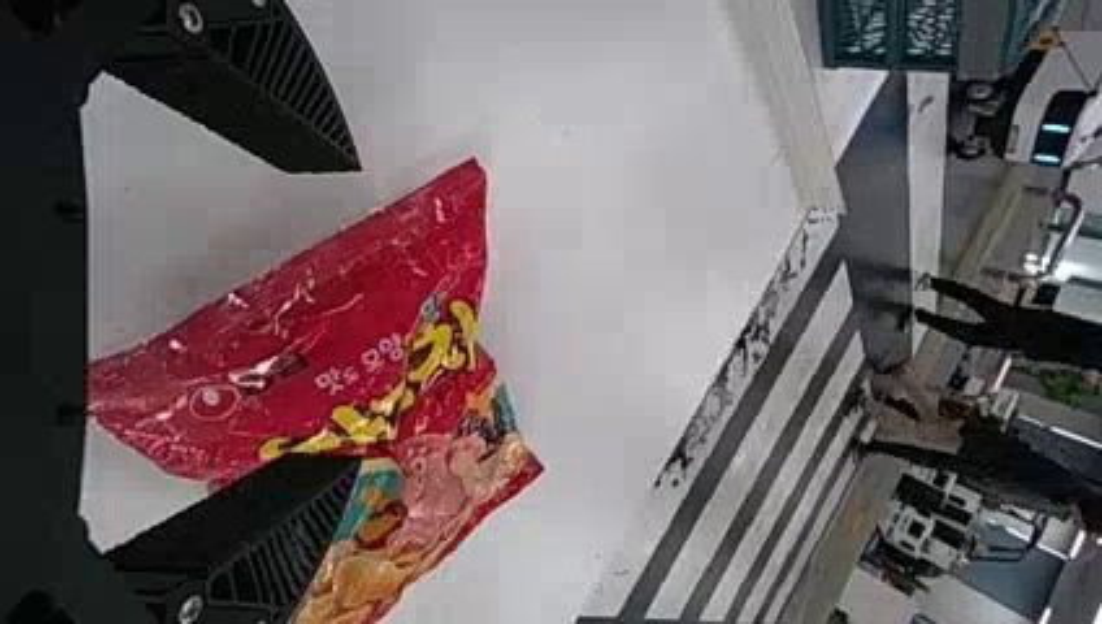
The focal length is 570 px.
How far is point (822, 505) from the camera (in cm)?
511.9
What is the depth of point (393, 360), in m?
0.24
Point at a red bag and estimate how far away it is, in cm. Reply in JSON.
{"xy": [305, 367], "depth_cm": 21.8}
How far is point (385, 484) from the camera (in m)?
0.28
